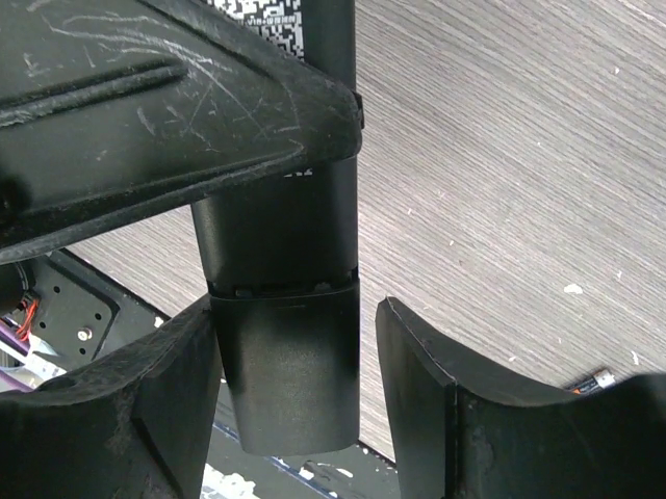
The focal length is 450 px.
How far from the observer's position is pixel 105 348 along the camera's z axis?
0.369 metres

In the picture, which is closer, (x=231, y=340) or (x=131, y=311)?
(x=231, y=340)

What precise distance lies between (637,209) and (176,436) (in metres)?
0.290

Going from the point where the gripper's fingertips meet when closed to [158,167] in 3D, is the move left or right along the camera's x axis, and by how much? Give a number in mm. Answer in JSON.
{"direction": "left", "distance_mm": 24}

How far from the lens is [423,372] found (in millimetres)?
87

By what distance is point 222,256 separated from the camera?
0.108 metres

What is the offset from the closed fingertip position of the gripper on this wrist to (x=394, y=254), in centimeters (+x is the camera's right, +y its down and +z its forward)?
(5.2, -1.4, 15.8)

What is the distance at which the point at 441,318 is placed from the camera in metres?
0.317

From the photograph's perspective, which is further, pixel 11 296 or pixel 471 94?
pixel 11 296

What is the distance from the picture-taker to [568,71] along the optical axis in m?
0.258

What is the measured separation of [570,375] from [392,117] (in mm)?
213

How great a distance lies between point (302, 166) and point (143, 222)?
0.904 ft

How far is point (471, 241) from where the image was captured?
0.297 m

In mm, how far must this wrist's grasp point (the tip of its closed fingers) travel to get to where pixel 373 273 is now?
169

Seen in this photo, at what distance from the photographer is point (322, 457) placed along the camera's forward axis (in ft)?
1.216

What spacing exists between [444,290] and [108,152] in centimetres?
25.9

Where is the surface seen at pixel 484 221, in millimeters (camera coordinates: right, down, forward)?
(96, -18, 292)

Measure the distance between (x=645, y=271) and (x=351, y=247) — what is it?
25.8 cm

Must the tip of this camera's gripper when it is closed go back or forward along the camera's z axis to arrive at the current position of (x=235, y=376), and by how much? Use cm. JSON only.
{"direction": "back", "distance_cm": 2.5}

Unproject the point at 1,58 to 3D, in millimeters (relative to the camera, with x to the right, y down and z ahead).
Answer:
(-58, -34, 76)

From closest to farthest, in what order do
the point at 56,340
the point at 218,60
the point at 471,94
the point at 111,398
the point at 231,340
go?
the point at 111,398
the point at 218,60
the point at 231,340
the point at 471,94
the point at 56,340

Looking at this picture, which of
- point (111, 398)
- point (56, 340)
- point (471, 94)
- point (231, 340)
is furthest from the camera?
point (56, 340)

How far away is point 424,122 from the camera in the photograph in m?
0.278

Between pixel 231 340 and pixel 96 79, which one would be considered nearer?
pixel 96 79

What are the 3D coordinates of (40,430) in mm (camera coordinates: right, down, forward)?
(-32, 20, 47)

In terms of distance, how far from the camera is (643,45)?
0.250 meters

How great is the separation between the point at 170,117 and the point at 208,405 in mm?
74
